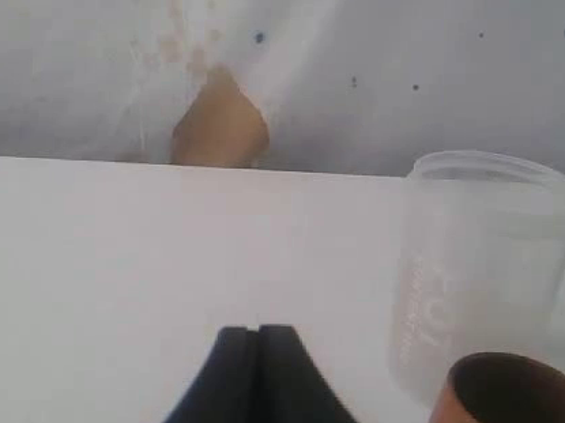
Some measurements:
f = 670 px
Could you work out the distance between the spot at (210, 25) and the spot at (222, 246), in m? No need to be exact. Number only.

0.27

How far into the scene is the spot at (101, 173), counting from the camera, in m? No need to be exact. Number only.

0.71

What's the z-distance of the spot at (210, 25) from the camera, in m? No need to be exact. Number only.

0.72

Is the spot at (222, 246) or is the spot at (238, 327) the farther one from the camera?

spot at (222, 246)

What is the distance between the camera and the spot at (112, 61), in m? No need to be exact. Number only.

0.73

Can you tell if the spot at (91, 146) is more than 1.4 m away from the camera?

No.

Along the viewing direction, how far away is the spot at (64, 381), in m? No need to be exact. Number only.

0.41

